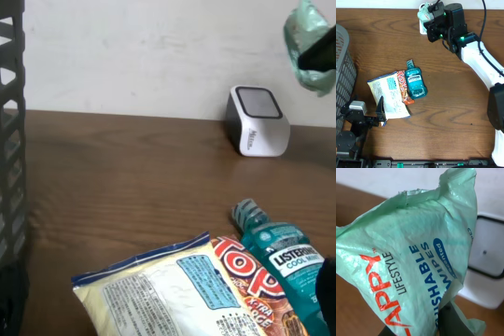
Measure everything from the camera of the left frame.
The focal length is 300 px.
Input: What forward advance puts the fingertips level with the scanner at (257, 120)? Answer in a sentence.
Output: Depth-wise, along the approach, the scanner at (257, 120) lies in front of the fingers by 39.7 cm.
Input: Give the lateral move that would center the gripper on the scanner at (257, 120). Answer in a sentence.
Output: The horizontal offset in the image from the tool tip to the scanner at (257, 120) is 13.8 cm right.
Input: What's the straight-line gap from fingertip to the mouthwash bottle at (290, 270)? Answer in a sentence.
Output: From the end effector fingertips to the mouthwash bottle at (290, 270) it is 21.4 cm.
